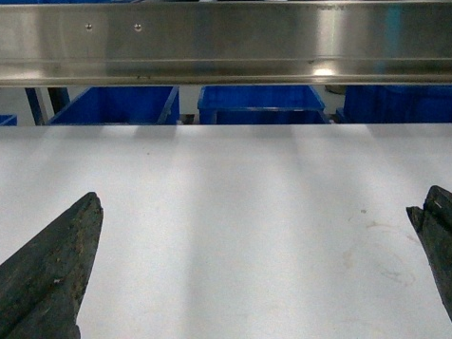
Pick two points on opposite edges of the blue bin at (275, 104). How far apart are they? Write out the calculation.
Physical size: about 42.1 cm
Opposite edges: (198, 104), (324, 104)
Apparent size = 324 - 198 = 126 px
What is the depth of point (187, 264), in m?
0.34
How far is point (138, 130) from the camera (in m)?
0.54
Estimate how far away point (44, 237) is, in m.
0.08
